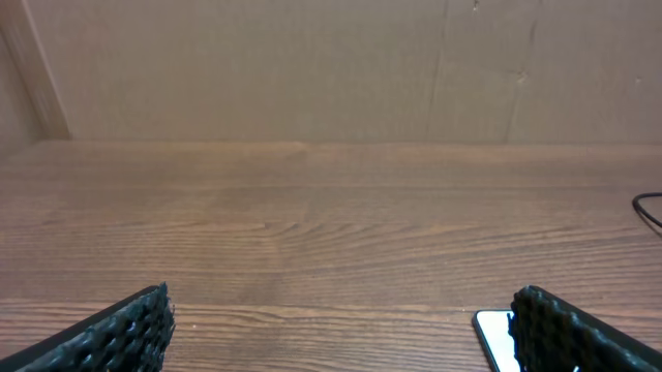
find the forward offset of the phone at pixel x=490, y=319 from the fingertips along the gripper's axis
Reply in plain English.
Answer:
Looking down the gripper's axis, the fingertips are behind the phone at pixel x=490, y=319 by 13.1 cm.
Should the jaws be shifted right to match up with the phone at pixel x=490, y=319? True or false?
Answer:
True
